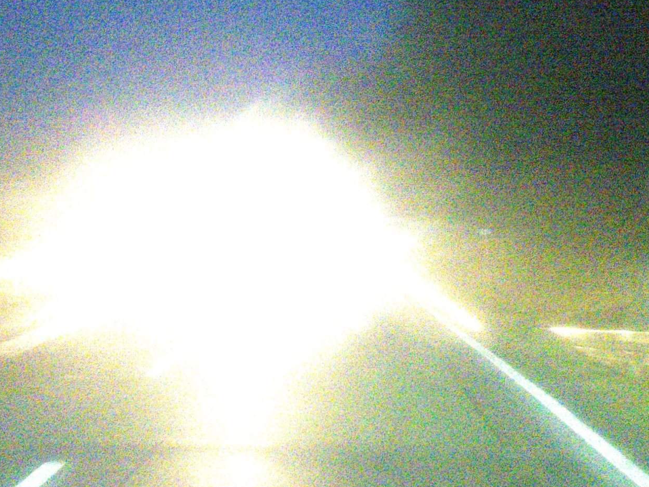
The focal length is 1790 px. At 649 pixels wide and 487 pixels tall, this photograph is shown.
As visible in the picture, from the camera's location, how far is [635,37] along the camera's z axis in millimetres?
36385

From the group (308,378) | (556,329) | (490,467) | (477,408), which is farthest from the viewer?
(556,329)

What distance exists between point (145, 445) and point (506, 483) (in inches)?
110

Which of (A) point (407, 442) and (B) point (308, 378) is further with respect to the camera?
(B) point (308, 378)

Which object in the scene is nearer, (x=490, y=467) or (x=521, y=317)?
(x=490, y=467)

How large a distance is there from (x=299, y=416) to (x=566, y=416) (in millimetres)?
2095

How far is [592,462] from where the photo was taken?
444 inches

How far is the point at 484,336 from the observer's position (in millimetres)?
22816

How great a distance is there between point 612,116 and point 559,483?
107 feet

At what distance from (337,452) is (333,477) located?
3.03ft

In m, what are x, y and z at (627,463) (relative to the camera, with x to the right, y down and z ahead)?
(1.93, 1.39, 11.36)

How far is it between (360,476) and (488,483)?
30.6 inches

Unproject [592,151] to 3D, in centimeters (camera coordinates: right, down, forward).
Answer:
(673, -229, 4492)

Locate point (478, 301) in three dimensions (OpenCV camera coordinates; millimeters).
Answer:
(2524, 936, 29239)

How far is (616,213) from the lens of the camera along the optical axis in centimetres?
3299

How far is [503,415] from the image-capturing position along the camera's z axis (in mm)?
13783

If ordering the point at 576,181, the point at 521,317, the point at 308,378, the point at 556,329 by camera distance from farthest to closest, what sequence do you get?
1. the point at 576,181
2. the point at 521,317
3. the point at 556,329
4. the point at 308,378

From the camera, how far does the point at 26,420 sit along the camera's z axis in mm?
13383

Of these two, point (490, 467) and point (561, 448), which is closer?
point (490, 467)

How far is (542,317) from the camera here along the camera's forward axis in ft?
83.3

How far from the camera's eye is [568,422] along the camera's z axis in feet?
45.0

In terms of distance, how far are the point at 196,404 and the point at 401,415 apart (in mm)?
1780

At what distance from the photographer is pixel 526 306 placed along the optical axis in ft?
90.5
